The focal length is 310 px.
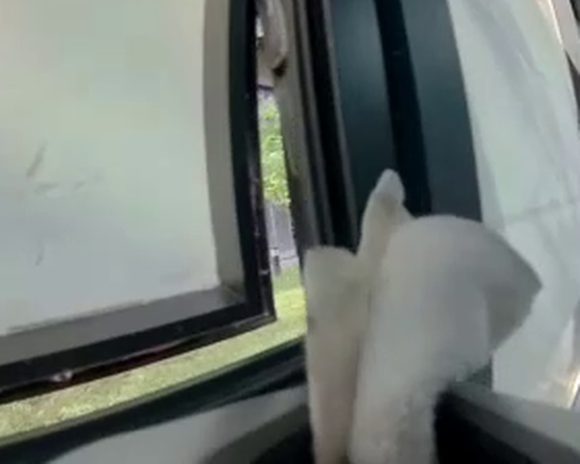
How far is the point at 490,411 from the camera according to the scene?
6.1 centimetres

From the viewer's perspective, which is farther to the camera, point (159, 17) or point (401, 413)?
point (159, 17)

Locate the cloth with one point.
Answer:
(403, 388)

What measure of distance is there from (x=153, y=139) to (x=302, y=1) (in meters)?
0.12

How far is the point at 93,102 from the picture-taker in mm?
176

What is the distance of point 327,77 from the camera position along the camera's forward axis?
0.421ft

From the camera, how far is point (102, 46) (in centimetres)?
17.3

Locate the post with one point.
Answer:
[368,58]

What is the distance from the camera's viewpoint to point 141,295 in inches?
7.77

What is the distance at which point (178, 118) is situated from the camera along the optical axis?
20.6 cm

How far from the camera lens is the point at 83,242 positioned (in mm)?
181

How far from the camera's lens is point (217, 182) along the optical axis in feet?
0.69

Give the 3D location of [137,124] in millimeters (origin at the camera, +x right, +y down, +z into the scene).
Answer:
(-99, -67, 192)

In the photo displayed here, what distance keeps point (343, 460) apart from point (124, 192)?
186mm

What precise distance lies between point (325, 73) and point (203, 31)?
5.13 inches

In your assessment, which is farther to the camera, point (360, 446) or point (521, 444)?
point (360, 446)

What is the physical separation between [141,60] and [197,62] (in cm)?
3.8

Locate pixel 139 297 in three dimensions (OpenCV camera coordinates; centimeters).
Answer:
(-9.7, 4.1, 19.7)
